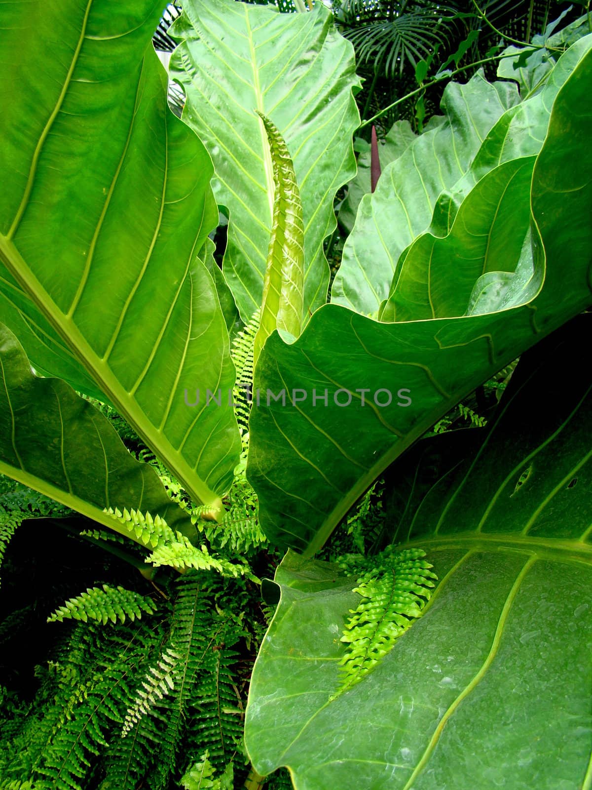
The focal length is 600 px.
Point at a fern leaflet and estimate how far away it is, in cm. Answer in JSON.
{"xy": [383, 606], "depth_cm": 63.4}
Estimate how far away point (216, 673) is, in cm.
81.7
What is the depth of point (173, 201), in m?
0.763
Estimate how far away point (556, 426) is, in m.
0.685
